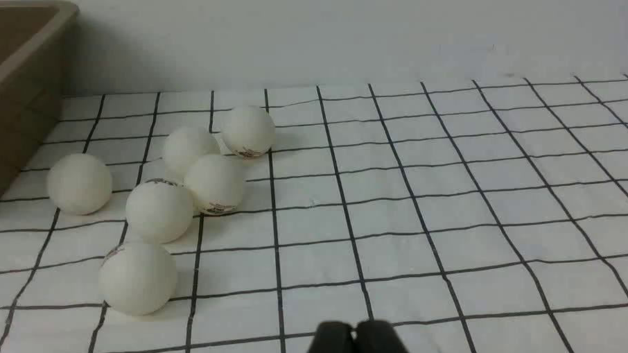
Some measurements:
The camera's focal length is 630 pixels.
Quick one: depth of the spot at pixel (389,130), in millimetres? ~511 mm.
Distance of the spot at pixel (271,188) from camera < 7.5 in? No.
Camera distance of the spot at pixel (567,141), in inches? ~19.0 in.
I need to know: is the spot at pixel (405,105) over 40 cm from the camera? Yes.
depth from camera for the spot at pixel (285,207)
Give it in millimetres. ~423 mm.
